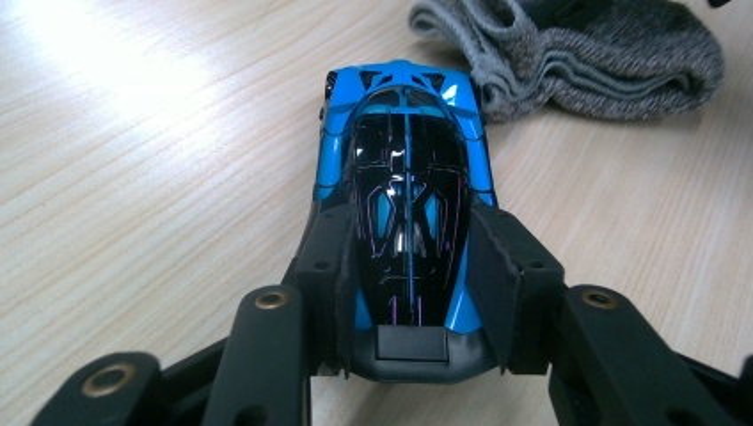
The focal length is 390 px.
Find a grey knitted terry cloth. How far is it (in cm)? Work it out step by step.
Position in the image: (618, 57)
Edges: (469, 61), (721, 61)
Apparent size = 721 - 469 = 252 px
Real size ≈ 11.4 cm
Depth = focal length · real size / apparent size = 390 · 11.4 / 252 = 17.6 cm
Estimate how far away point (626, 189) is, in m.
0.167
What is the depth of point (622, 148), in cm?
18.2
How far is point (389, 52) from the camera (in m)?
0.223
